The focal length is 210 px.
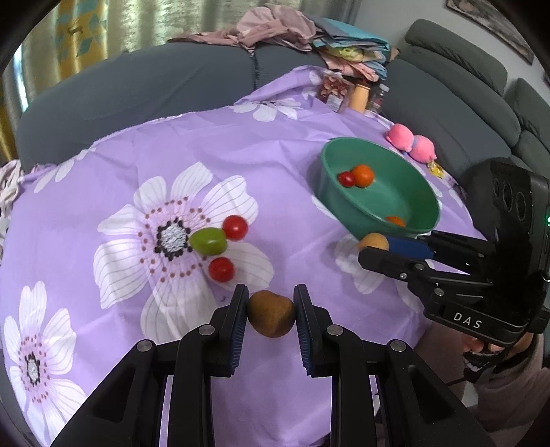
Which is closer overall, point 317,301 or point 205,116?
point 317,301

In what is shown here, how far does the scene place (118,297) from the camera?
0.168 m

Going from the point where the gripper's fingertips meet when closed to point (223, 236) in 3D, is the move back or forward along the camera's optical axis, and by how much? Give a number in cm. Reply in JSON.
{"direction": "forward", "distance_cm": 10.5}

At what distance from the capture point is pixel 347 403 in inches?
1.72

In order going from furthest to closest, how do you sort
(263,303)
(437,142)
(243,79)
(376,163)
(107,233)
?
(437,142) > (243,79) > (376,163) > (107,233) > (263,303)

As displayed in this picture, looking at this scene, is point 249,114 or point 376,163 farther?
point 249,114

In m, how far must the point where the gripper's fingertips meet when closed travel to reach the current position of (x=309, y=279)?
0.118

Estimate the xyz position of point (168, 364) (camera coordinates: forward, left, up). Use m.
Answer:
(0.061, 0.040, -0.049)

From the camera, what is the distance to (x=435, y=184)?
1.626ft

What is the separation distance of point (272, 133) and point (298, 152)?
0.286 ft

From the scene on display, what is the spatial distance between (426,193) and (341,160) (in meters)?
0.163

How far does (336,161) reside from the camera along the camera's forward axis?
0.341 m

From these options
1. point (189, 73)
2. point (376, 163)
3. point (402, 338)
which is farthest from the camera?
point (189, 73)

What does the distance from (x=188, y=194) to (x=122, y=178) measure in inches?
5.68

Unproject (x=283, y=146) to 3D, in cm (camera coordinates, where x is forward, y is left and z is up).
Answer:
(37.2, -1.7, 16.5)

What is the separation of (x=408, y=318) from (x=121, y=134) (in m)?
0.650

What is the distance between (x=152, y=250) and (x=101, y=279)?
0.075m

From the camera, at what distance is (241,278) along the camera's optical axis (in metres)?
0.237

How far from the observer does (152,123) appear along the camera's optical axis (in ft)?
1.361

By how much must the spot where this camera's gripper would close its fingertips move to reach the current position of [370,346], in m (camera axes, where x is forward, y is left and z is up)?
(-0.060, -0.039, -0.010)

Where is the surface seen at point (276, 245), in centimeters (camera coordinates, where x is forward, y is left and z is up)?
(26.2, -0.2, -1.3)

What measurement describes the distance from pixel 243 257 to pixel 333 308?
12.1 cm

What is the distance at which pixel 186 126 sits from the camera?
401mm

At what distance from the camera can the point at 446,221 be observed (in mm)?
383

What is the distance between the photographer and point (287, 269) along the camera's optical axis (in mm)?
248

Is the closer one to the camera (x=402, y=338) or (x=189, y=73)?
(x=402, y=338)

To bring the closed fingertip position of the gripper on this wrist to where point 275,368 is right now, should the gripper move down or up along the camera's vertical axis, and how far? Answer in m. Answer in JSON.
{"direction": "down", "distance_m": 0.091}
